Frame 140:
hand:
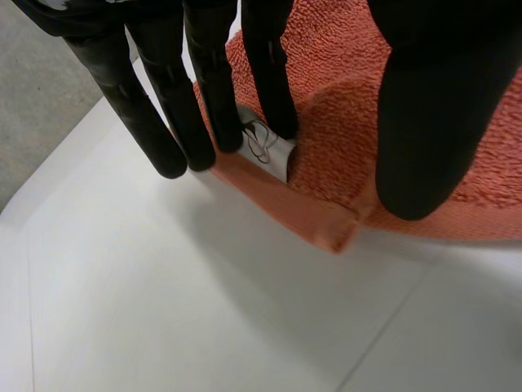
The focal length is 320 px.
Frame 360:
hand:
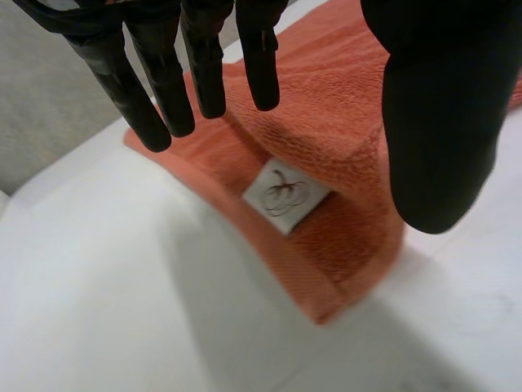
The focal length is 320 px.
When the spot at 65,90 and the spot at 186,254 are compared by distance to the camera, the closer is the spot at 186,254.
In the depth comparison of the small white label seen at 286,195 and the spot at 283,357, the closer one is the spot at 283,357.
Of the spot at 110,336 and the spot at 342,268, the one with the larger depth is the spot at 110,336.
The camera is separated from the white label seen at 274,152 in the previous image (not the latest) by 6 inches.
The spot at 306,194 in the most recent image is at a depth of 7 inches.
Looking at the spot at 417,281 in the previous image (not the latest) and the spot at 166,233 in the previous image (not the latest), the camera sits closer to the spot at 417,281 in the previous image (not the latest).
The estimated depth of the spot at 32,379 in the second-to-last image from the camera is 8 inches.
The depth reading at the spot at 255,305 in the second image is 6 inches.
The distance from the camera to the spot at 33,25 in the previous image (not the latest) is 17 inches.
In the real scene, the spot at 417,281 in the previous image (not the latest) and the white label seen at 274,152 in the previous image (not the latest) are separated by 3 inches, point to point.
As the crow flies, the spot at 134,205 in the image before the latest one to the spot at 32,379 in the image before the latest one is 5 inches.
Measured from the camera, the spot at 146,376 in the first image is 6 inches away.
